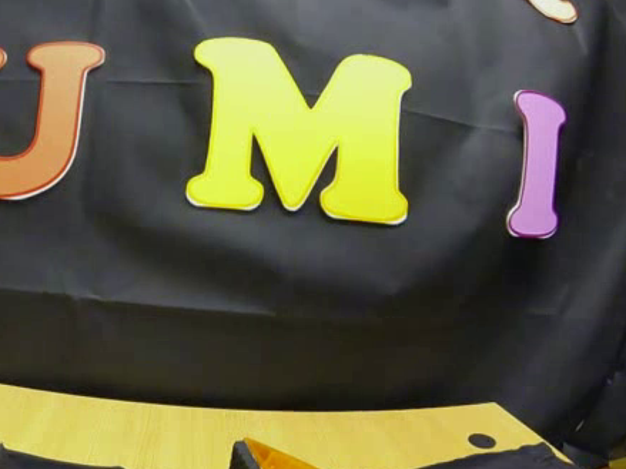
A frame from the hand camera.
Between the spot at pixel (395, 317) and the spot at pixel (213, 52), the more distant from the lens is the spot at pixel (395, 317).
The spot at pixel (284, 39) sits 69.3 centimeters from the camera.
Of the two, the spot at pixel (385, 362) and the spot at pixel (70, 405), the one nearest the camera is the spot at pixel (70, 405).
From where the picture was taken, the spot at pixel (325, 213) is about 71.9 centimeters away.
